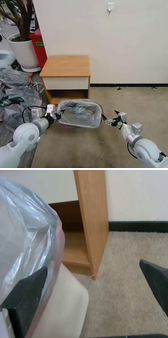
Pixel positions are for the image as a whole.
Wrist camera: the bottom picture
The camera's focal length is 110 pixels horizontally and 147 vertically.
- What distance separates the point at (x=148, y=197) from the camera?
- Estimated at 60.2 cm.
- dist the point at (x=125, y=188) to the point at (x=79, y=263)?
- That's roughly 39.9 cm.
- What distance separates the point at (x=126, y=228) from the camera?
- Roughly 73.6 cm from the viewpoint.
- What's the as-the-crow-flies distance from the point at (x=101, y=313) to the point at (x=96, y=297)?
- Somewhere around 5.8 cm.
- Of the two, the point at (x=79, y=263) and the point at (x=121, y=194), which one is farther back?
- The point at (x=121, y=194), I'd say.
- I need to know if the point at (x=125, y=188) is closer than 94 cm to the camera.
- yes
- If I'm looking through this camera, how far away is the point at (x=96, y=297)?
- Maybe 49.1 cm.
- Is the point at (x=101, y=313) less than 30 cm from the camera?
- no
